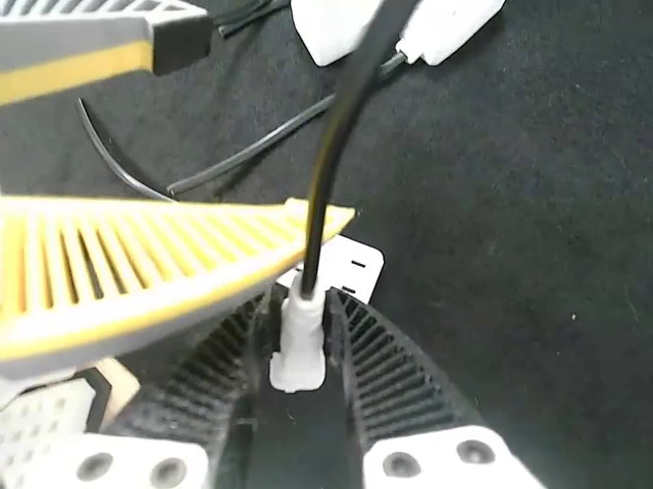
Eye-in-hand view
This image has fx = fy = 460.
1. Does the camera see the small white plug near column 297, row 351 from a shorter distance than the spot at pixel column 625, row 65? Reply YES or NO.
YES
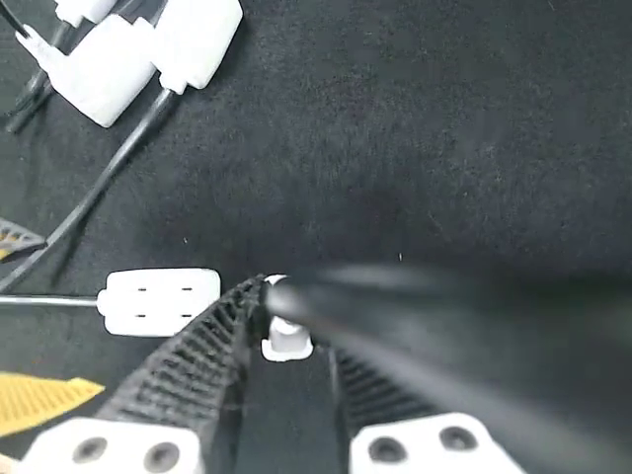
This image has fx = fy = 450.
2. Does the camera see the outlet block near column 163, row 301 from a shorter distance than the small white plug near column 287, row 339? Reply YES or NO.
NO
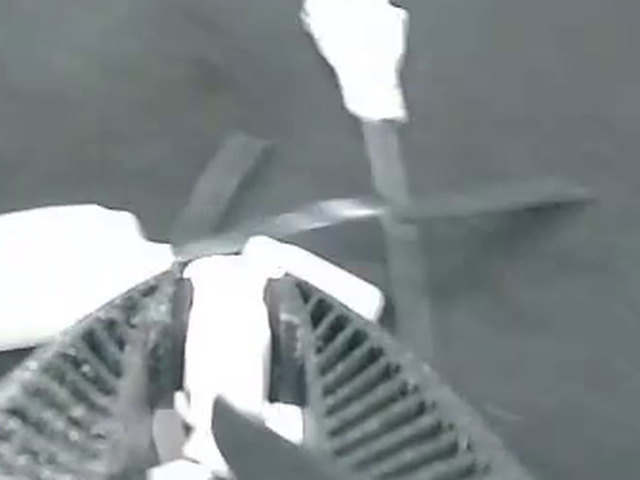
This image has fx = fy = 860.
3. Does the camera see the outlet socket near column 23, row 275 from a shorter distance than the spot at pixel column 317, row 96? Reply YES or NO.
YES
